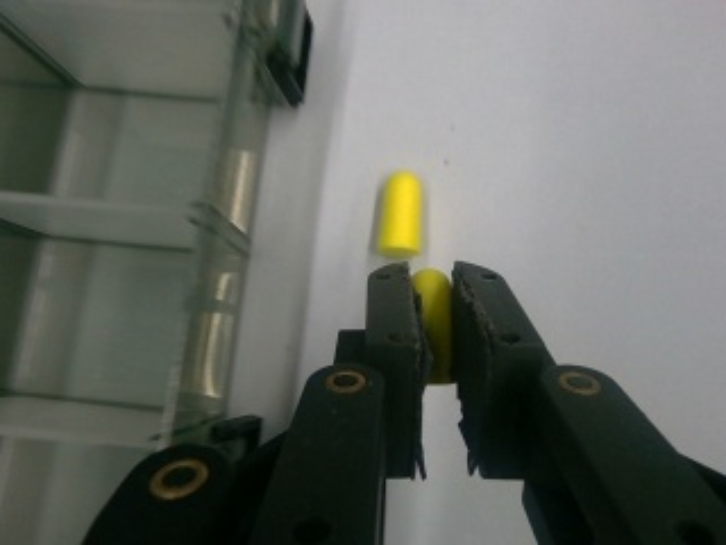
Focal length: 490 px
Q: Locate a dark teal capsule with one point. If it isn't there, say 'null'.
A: null
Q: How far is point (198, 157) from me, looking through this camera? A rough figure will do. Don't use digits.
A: one hundred fifty-five millimetres
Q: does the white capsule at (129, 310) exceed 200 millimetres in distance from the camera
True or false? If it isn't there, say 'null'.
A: null
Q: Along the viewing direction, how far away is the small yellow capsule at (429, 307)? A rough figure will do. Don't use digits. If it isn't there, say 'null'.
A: ninety millimetres
